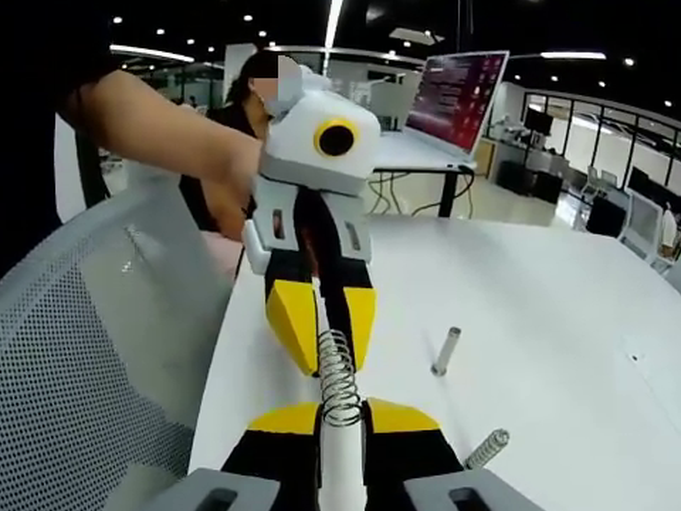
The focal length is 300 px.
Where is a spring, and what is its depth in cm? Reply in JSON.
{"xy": [341, 403], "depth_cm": 12.0}
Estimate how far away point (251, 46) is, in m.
4.271
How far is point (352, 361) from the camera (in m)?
0.148
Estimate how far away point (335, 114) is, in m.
0.168
